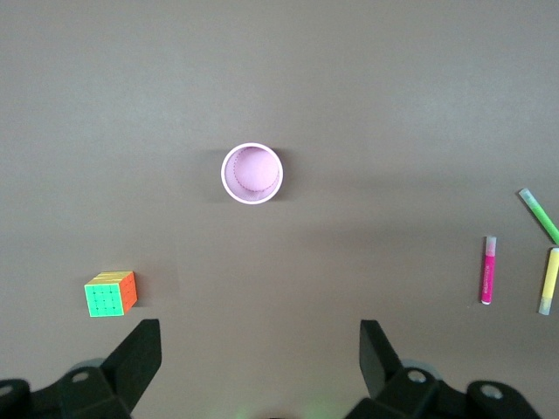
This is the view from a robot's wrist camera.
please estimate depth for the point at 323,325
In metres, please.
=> 0.652 m
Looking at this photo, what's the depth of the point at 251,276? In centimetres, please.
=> 63.0 cm
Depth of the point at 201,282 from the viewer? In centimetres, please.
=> 63.1 cm
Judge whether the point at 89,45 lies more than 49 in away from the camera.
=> nope
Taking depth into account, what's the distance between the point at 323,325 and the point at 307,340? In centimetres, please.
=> 4.5 cm
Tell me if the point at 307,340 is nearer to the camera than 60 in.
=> yep
